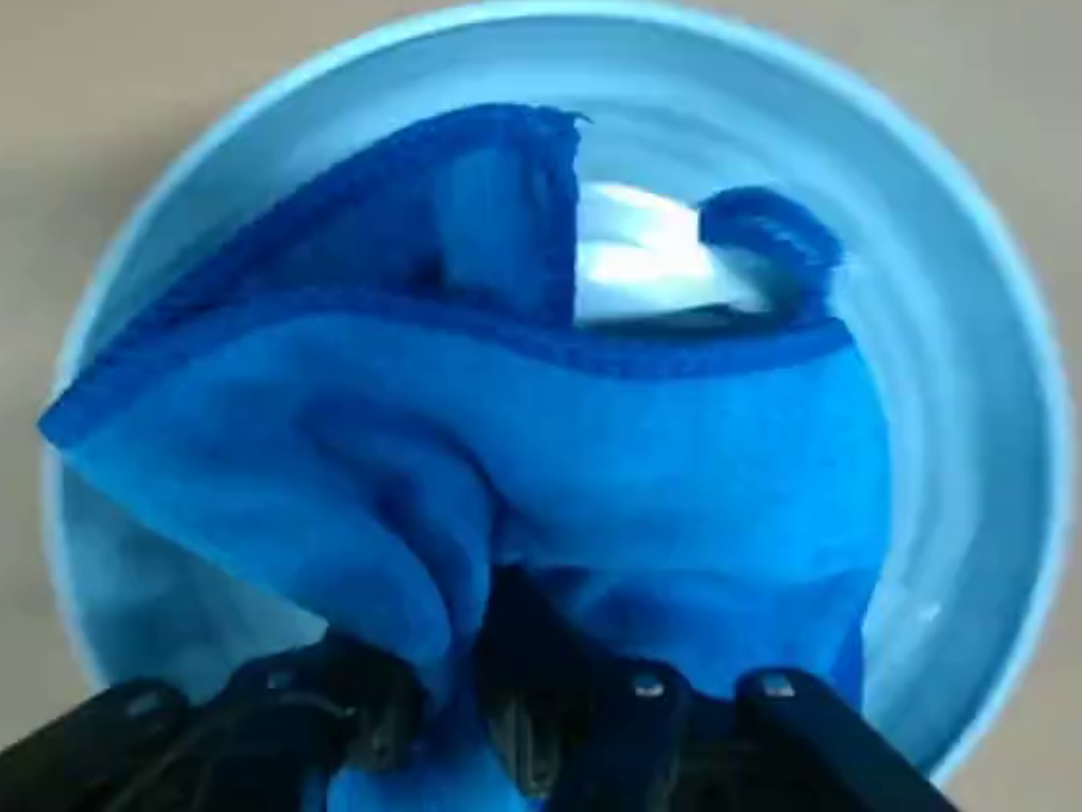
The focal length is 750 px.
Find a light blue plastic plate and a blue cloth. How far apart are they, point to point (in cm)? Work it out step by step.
Light blue plastic plate: at (700, 105), depth ≈ 13.9 cm
Blue cloth: at (366, 410), depth ≈ 13.3 cm
Gap across the image ≈ 8.3 cm
Depth gap = 13.9 − 13.3 = 0.6 cm
Total distance = √(gap across the image² + depth gap²) = √(8.3² + 0.6²) = 8.3 cm
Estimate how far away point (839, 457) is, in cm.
14.6
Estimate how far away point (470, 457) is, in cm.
13.5
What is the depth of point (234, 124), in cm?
12.6
